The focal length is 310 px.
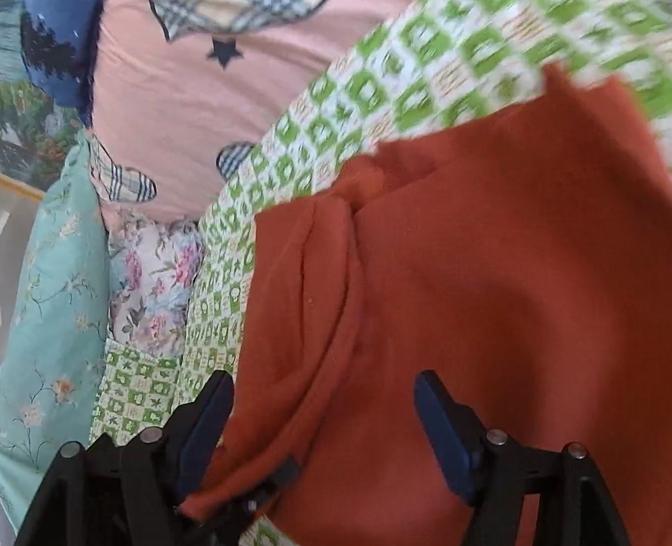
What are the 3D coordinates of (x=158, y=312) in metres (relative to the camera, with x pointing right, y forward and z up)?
(-0.428, 0.644, -0.089)

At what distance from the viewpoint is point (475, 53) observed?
0.169 m

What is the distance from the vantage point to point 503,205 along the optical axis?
140 millimetres

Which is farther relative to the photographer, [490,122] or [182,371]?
[182,371]

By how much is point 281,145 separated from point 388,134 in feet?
0.587

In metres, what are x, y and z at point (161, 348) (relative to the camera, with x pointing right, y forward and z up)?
(-0.426, 0.642, -0.180)

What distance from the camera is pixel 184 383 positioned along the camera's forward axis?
54.8 centimetres

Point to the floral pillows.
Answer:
(52, 286)

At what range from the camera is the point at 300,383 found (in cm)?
18.2

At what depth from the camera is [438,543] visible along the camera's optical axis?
100 millimetres

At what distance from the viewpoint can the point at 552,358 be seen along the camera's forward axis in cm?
10.1

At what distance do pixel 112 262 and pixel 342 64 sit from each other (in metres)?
0.742

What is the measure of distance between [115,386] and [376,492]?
70.8cm

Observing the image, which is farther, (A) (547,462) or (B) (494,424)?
(B) (494,424)

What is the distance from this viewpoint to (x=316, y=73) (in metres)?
0.299

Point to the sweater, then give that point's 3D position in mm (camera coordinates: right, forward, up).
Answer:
(523, 291), at (87, 122, -7)

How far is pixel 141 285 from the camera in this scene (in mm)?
650

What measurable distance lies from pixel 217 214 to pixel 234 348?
10.40 inches

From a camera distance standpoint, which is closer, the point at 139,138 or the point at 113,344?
the point at 139,138
